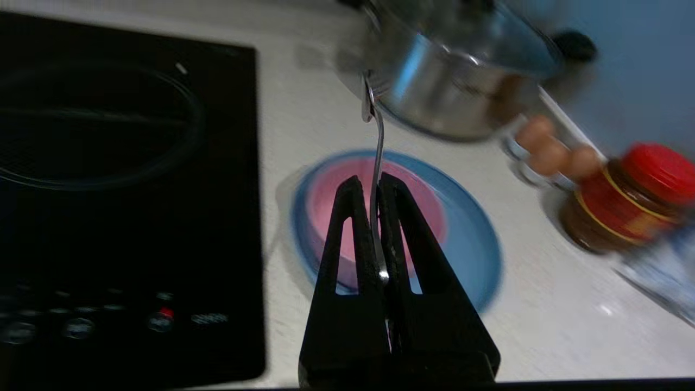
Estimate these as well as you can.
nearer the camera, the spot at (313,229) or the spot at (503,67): The spot at (313,229).
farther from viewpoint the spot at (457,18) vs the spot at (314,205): The spot at (457,18).
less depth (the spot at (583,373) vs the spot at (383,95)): The spot at (583,373).
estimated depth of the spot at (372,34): 47.4 cm.
